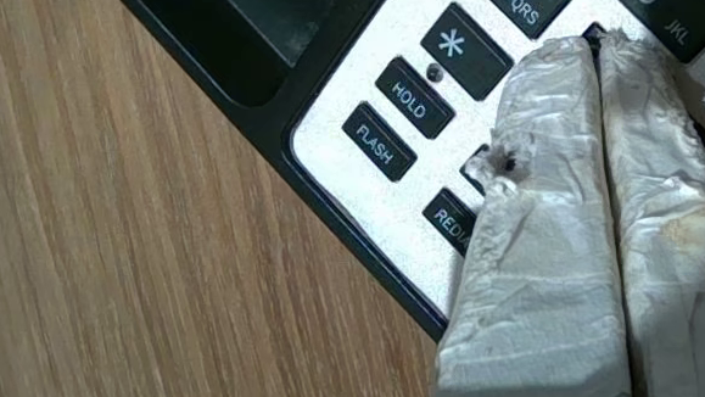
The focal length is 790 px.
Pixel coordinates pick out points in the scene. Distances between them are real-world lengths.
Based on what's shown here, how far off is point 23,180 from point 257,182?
80 millimetres

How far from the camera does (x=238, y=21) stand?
0.167 meters

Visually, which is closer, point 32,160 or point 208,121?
point 208,121

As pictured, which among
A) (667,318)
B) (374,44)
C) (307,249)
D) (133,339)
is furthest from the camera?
(133,339)

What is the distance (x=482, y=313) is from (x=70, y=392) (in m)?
0.207

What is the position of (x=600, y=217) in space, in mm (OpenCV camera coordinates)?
(28, 2, 87)

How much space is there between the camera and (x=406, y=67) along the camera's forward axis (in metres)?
0.137

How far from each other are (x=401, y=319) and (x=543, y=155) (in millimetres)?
110

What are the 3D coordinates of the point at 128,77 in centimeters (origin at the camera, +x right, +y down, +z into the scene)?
(-5.7, -3.2, 21.9)

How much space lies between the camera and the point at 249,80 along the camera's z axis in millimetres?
165

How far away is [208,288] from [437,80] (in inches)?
4.44

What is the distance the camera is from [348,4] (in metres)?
0.140

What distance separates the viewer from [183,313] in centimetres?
23.3

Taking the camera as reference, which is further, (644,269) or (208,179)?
(208,179)

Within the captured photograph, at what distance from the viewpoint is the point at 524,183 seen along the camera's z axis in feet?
0.303

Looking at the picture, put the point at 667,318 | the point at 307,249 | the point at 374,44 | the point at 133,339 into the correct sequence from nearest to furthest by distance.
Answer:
the point at 667,318, the point at 374,44, the point at 307,249, the point at 133,339

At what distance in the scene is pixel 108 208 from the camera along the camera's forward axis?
0.236 m

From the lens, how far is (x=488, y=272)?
8.5 centimetres

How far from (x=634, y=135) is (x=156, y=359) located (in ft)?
0.588

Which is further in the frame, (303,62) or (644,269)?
(303,62)

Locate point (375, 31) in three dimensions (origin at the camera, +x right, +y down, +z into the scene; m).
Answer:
(0.004, -0.029, 0.139)

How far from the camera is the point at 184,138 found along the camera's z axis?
0.216 meters

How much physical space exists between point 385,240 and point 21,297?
149mm
